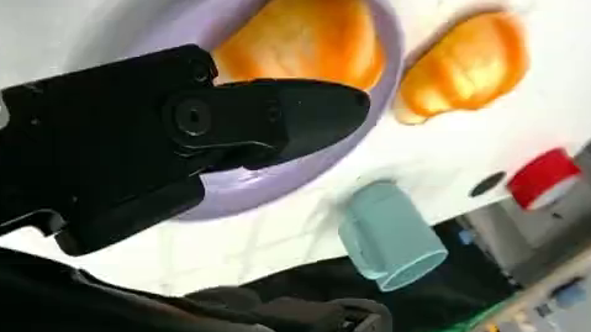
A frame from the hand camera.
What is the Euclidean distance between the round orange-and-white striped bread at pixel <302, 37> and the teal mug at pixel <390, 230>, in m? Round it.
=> Roughly 0.29 m
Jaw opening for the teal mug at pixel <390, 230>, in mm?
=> Roughly 93 mm
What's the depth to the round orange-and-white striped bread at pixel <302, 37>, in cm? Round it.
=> Roughly 25 cm
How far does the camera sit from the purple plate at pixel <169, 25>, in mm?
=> Roughly 214 mm
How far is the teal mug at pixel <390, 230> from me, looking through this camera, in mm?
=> Roughly 509 mm
